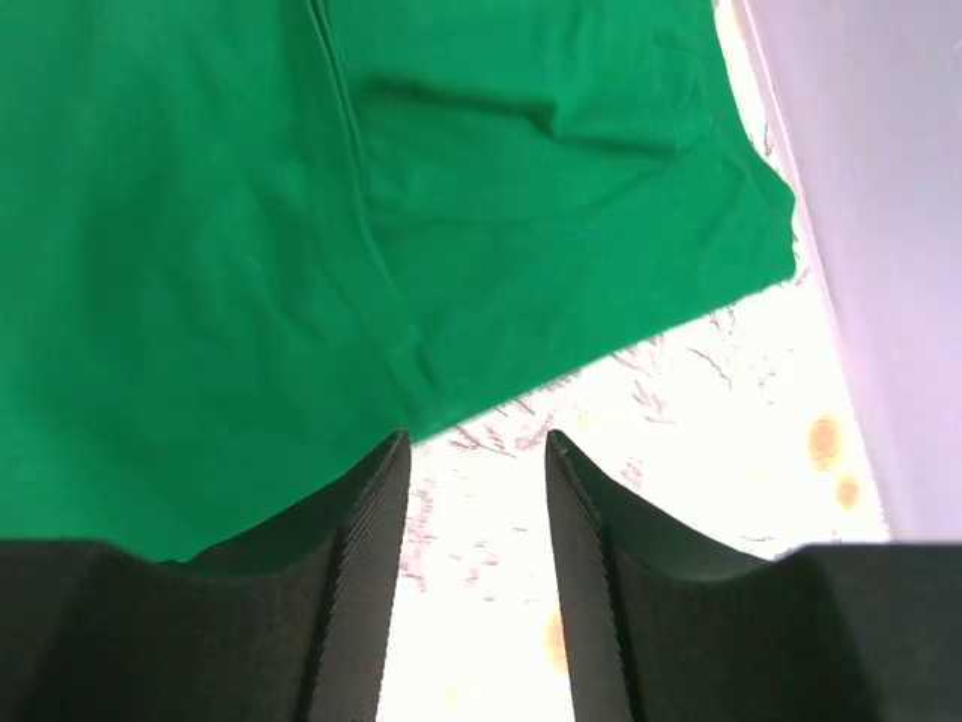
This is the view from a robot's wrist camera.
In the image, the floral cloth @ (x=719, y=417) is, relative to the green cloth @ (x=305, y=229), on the right.
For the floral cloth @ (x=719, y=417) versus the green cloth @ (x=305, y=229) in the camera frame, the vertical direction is down.
